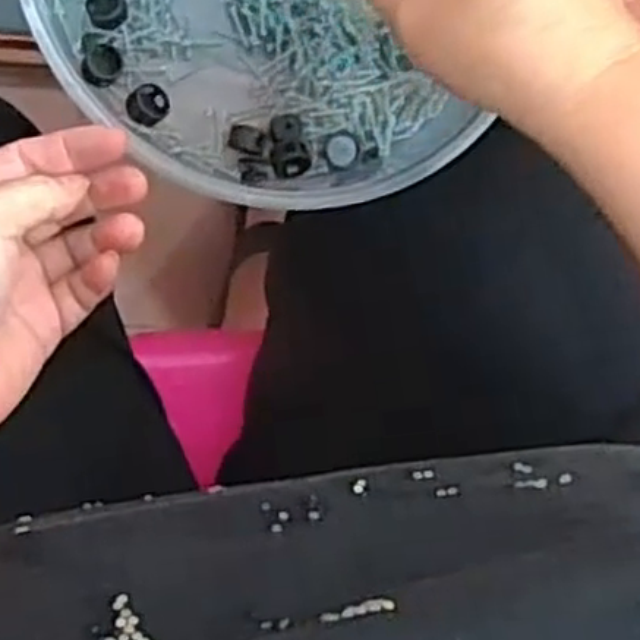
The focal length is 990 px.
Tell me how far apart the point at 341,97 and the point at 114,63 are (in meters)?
0.102

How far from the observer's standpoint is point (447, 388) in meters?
0.491

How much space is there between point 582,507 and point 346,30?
27.6cm

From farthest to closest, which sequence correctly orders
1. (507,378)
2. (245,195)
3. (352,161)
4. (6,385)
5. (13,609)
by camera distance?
(507,378)
(352,161)
(245,195)
(6,385)
(13,609)

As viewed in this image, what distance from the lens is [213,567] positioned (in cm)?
21.0

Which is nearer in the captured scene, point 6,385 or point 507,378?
point 6,385

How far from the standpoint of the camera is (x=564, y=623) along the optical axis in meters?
0.193

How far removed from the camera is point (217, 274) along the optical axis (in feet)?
3.045

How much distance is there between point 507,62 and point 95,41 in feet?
0.575

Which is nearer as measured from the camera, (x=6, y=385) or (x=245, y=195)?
(x=6, y=385)

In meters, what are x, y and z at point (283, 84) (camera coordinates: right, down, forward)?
(-0.017, -0.105, 0.438)

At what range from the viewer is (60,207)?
360 mm

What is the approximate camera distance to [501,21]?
34.6 cm

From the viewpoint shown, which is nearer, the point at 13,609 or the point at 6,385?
the point at 13,609

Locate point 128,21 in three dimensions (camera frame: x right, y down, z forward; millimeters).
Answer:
(-83, -130, 418)

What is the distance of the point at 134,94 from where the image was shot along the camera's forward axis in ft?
1.352

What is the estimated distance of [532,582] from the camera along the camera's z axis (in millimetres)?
198

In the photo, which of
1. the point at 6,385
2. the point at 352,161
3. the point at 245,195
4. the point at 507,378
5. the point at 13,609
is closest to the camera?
the point at 13,609

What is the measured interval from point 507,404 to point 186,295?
48.8 centimetres

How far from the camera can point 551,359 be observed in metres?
0.480

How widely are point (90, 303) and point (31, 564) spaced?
7.15 inches

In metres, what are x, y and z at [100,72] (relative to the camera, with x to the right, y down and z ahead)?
(-0.094, -0.106, 0.413)

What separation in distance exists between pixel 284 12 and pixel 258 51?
0.021 metres
